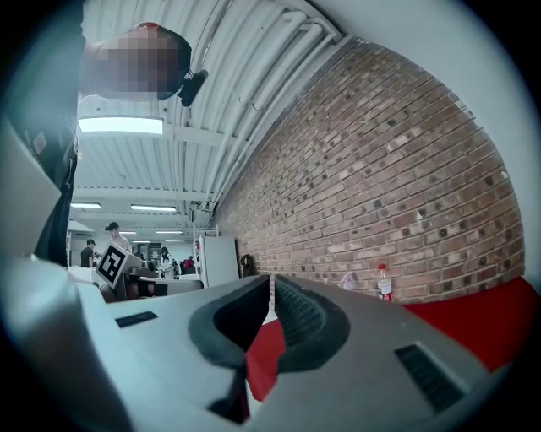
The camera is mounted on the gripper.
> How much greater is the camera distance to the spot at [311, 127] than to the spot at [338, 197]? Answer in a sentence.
The spot at [311, 127] is farther from the camera than the spot at [338, 197] by 15.2 centimeters.
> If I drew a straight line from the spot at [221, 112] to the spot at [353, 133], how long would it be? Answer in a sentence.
The spot at [353, 133] lies at a distance from the spot at [221, 112] of about 161.4 centimeters.
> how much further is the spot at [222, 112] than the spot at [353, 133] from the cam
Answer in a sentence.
How much farther the spot at [222, 112] is than the spot at [353, 133] from the camera: 76.2 centimeters.
